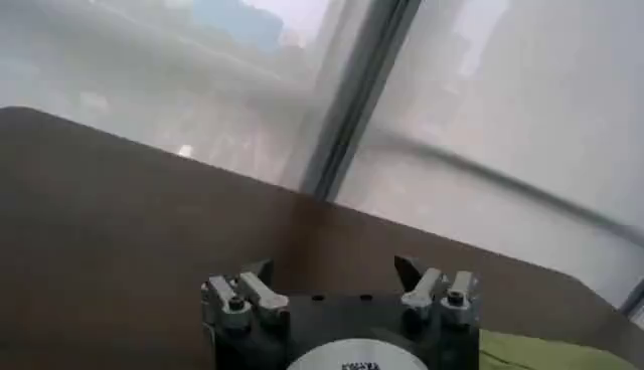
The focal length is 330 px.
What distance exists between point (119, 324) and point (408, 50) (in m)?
0.738

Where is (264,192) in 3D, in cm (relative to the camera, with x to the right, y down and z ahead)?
(-10.2, 0.6, 57.8)

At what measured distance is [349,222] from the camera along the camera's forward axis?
23.65 inches

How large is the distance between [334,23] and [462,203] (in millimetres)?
593

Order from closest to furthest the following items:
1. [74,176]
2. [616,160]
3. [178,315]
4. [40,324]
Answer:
[40,324]
[178,315]
[74,176]
[616,160]

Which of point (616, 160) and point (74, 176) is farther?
point (616, 160)

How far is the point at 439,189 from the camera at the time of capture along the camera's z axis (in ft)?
2.994

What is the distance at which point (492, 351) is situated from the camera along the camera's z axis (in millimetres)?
379

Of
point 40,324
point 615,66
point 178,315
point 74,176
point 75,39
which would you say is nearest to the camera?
point 40,324

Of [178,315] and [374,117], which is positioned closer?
[178,315]

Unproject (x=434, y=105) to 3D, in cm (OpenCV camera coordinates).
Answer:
(27.4, -20.7, 81.5)

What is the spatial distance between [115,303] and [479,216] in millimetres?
943

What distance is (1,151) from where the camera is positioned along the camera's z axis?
0.393 meters

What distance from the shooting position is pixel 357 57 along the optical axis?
728mm

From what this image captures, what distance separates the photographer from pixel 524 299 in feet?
1.919

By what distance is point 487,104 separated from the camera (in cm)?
83.6

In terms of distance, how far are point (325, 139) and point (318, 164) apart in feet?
0.209

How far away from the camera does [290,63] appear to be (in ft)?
2.327

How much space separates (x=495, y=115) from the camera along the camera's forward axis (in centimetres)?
85.3

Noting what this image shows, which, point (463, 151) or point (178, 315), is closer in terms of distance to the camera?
point (178, 315)

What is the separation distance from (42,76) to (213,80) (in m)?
0.322

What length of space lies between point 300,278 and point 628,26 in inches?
40.26

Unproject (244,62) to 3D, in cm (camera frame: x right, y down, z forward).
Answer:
(-16.5, -26.4, 69.2)
